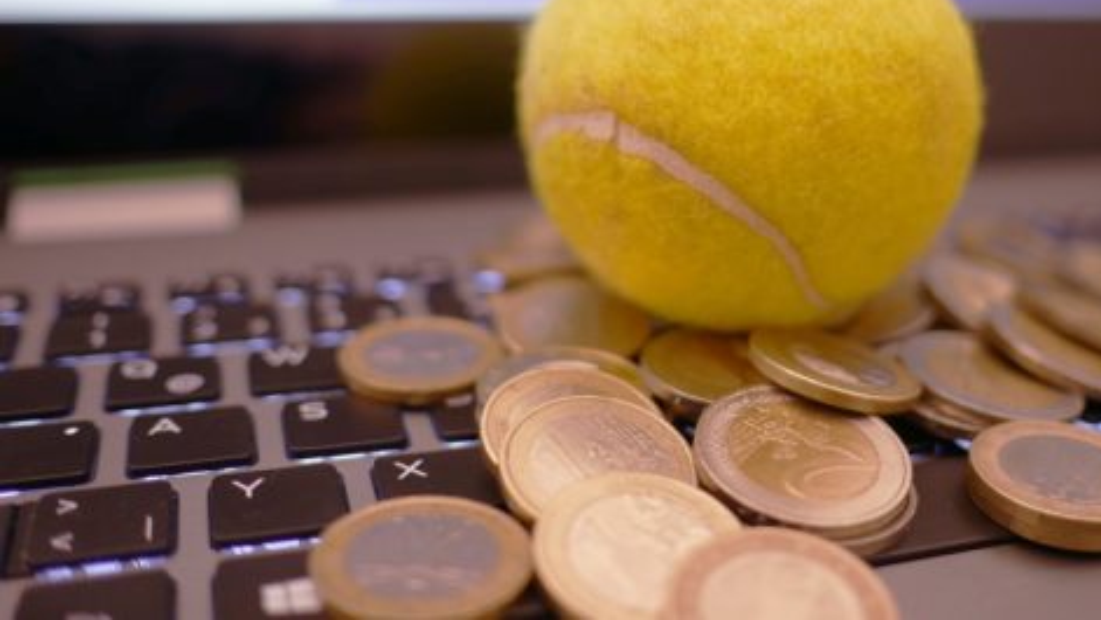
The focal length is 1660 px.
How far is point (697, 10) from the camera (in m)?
0.217
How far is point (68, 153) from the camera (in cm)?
29.2
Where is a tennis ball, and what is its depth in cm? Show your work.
Position in the image: (749, 106)
Edges: (529, 171), (968, 36)
Size in the image = sqrt((968 - 529)^2 + (171 - 36)^2) = 459 px
Actual size ≈ 6.1 cm
Distance = focal length * actual size / size in the image = 1660 * 6.1 / 459 = 22.1 cm
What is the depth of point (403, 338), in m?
0.241
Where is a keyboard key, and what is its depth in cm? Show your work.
Position in the image: (104, 525)
Edges: (24, 539), (176, 511)
Size in the image = sqrt((176 - 24)^2 + (539 - 511)^2) = 155 px
Actual size ≈ 1.8 cm
Distance = focal length * actual size / size in the image = 1660 * 1.8 / 155 = 19.3 cm
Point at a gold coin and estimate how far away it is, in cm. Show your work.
Position in the image: (802, 462)
Edges: (697, 431), (905, 492)
Size in the image = sqrt((905 - 697)^2 + (492 - 431)^2) = 217 px
Actual size ≈ 2.7 cm
Distance = focal length * actual size / size in the image = 1660 * 2.7 / 217 = 20.7 cm
